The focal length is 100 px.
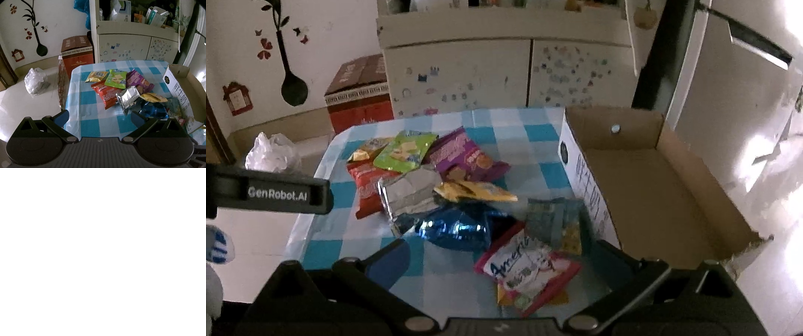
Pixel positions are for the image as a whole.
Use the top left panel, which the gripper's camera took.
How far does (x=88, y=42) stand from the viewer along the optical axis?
0.600 metres

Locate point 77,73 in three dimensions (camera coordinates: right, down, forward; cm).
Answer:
(-10.1, -6.6, 41.1)

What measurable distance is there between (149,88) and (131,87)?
87mm

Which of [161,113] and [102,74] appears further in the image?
[102,74]

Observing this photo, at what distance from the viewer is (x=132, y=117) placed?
0.127m

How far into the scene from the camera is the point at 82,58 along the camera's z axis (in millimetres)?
608

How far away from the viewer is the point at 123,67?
42.6cm

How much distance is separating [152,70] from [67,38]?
26.85 inches

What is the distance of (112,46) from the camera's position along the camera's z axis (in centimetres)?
39.7

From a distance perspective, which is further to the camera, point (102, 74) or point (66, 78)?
point (66, 78)

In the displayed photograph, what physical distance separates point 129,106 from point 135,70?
0.528 ft

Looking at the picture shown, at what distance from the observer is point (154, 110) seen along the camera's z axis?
22.1 centimetres

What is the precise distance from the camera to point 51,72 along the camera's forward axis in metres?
0.873

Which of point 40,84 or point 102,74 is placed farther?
point 40,84

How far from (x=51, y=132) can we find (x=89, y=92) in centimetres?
27.2

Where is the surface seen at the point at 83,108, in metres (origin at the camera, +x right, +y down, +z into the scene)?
(-0.052, 0.064, 0.298)

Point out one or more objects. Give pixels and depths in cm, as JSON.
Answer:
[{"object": "red packet", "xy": [109, 95], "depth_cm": 29.4}, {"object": "bench", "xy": [90, 103], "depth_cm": 31.1}, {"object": "silver foil packet", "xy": [127, 98], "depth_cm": 26.8}, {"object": "green packet", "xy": [115, 78], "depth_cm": 32.5}, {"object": "small yellow packet", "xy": [96, 76], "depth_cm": 35.9}, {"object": "purple packet", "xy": [139, 81], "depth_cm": 32.4}]

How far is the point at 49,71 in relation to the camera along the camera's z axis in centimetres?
88.2
